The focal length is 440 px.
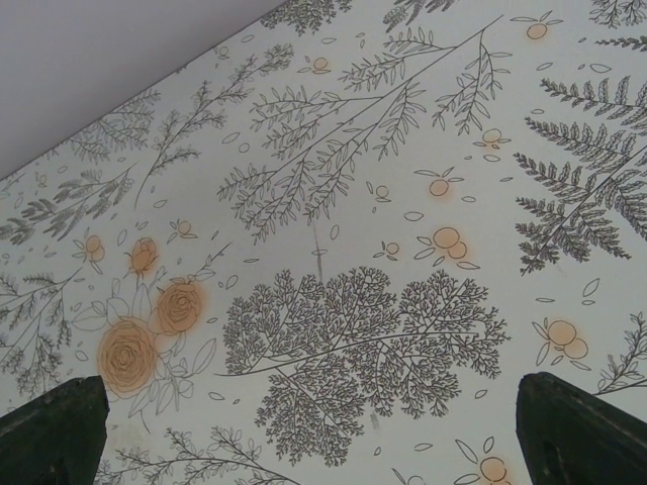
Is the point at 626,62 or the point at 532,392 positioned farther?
the point at 626,62

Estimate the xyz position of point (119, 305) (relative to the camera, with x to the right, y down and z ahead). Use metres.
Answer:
(-0.115, 0.036, 0.241)

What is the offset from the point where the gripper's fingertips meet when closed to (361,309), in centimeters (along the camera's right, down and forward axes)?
(2.0, -0.3, 11.0)

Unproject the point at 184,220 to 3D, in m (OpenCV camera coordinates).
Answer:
(-0.078, -0.012, 0.242)

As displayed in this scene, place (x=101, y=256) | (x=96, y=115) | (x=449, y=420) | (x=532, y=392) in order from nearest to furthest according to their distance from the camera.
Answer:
(x=532, y=392) → (x=449, y=420) → (x=101, y=256) → (x=96, y=115)

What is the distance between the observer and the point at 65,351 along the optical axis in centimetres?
24.5

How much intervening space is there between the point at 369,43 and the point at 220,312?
162 mm

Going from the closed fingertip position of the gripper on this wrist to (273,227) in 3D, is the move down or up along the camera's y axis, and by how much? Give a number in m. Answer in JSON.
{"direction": "up", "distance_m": 0.042}

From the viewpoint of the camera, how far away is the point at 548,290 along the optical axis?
0.611 ft

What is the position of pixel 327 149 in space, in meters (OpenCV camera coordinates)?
(0.002, -0.048, 0.228)

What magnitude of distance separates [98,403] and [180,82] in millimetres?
222

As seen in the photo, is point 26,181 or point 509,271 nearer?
point 509,271

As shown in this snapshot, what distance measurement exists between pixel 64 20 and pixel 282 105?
0.12 metres

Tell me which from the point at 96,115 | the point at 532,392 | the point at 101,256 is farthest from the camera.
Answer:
the point at 96,115

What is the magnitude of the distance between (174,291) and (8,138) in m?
0.16

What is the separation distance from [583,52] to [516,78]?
3.0 centimetres

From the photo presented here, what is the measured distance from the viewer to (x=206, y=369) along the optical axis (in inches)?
8.62

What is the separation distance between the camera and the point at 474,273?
0.20 meters

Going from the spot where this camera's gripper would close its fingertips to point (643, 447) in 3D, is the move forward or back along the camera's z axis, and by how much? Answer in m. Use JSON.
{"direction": "back", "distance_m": 0.033}

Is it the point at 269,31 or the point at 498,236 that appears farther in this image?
the point at 269,31

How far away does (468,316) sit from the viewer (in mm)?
192

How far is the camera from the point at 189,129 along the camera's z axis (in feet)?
0.83

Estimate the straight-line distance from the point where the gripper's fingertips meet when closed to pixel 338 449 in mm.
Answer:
115

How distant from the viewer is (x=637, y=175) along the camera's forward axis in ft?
0.61

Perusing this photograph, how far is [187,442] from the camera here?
0.21 m

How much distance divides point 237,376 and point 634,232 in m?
0.18

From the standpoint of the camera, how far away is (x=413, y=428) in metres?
0.19
